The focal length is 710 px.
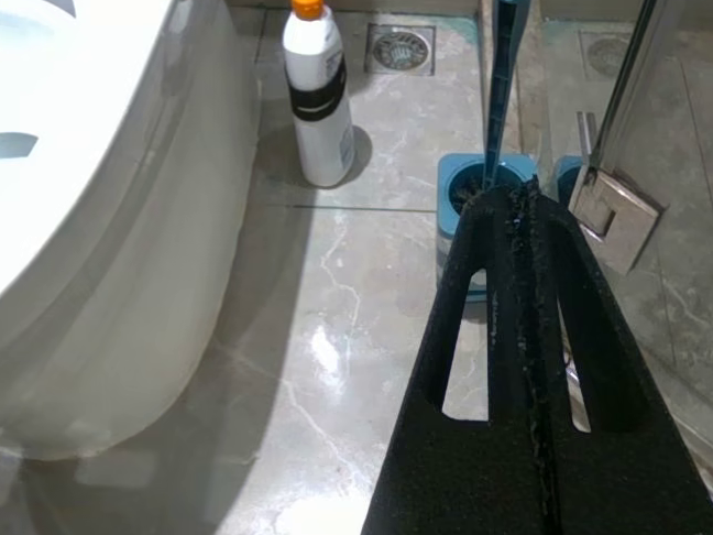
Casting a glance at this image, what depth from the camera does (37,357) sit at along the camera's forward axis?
0.441 m

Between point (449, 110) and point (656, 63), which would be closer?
point (656, 63)

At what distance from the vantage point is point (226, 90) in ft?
2.488

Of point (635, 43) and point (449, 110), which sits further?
point (449, 110)

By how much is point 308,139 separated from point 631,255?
37.8 centimetres

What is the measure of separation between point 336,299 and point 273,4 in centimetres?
43.9

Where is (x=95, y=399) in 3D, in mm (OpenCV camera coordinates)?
(-207, 105, 603)

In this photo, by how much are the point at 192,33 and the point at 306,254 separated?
320mm

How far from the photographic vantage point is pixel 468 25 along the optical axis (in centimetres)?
93.5

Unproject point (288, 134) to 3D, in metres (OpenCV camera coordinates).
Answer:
(-0.078, -0.159, 0.858)

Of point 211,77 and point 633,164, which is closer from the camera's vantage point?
point 633,164

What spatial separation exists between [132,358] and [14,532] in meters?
0.213

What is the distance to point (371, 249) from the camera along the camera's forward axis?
30.89 inches

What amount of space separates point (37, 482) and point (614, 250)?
0.561m

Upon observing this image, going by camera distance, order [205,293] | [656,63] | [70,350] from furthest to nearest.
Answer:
1. [205,293]
2. [70,350]
3. [656,63]

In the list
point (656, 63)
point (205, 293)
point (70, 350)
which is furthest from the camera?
point (205, 293)

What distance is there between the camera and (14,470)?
0.708m

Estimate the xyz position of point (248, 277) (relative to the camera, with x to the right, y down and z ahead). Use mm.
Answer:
(-111, 10, 771)

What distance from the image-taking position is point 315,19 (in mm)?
660

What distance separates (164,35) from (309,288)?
356 millimetres

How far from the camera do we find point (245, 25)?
3.092ft

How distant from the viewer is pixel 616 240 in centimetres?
50.3

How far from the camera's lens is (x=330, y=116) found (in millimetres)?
731
